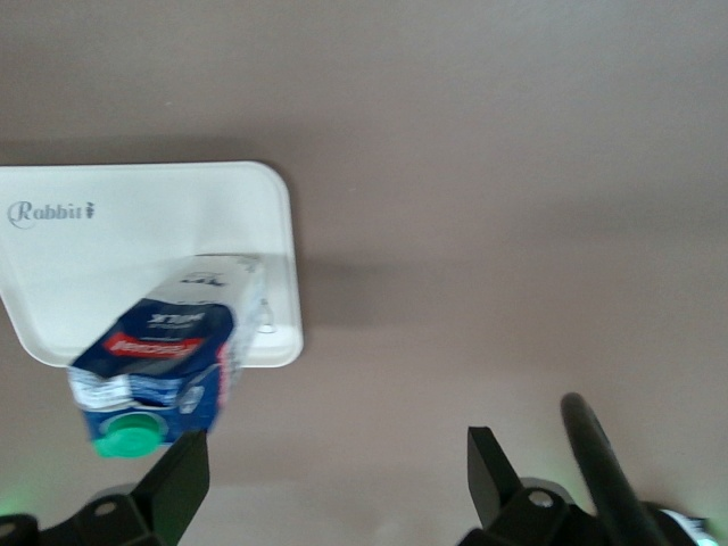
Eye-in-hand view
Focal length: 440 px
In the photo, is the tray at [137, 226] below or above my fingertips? above
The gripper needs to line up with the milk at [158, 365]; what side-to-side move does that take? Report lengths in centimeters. 11.0 cm left
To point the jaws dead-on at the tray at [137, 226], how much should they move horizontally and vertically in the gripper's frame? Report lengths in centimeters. 20.3 cm left, 7.5 cm up
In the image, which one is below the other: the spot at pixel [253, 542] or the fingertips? the spot at pixel [253, 542]
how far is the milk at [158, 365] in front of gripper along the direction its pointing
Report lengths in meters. 0.092 m
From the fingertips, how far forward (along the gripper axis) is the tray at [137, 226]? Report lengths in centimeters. 26.1 cm
